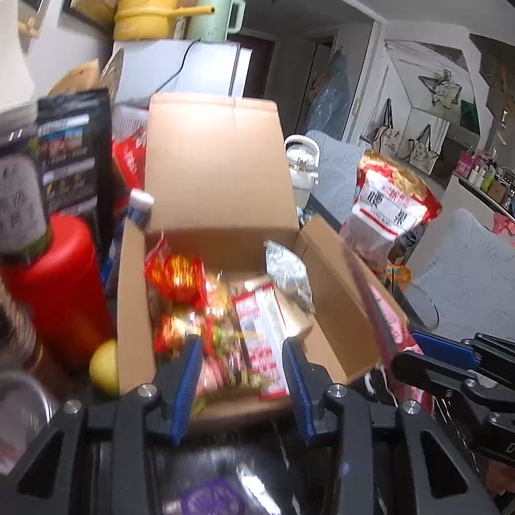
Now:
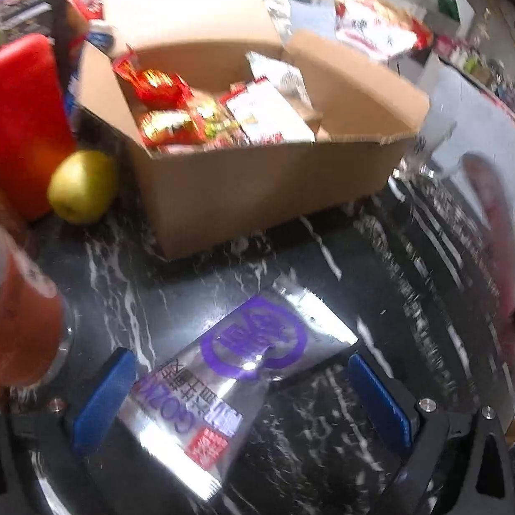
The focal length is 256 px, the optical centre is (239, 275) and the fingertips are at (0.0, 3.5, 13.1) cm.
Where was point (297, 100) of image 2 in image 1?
[297, 305]
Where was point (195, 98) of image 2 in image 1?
[211, 295]
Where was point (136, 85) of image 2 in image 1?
[163, 285]
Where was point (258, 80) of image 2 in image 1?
[265, 285]
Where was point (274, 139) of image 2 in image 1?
[266, 354]
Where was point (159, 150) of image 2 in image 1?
[174, 354]
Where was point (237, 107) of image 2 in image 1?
[243, 314]
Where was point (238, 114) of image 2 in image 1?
[242, 321]
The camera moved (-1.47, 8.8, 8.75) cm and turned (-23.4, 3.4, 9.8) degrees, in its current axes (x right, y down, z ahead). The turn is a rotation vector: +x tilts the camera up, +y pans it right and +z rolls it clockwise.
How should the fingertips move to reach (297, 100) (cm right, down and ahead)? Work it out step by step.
Match in image 1: (297, 305)
Lens distortion: too large to triangulate
Estimated depth ≈ 22.9 cm
Right of the camera ≈ 6.4 cm
Down from the camera ≈ -19.3 cm
From the fingertips = (right, down, depth) − fingertips = (6.4, -19.3, 22.9) − (0.0, 3.5, 13.1) = (6.4, -22.8, 9.8) cm
If I closed now, would that point be between the fingertips? no
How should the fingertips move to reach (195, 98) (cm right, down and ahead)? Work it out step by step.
Match in image 1: (211, 295)
Lens distortion: too large to triangulate
Estimated depth ≈ 22.7 cm
Right of the camera ≈ -4.8 cm
Down from the camera ≈ -19.3 cm
From the fingertips = (right, down, depth) − fingertips = (-4.8, -19.3, 22.7) − (0.0, 3.5, 13.1) = (-4.8, -22.8, 9.6) cm
If I closed now, would that point be between the fingertips? no
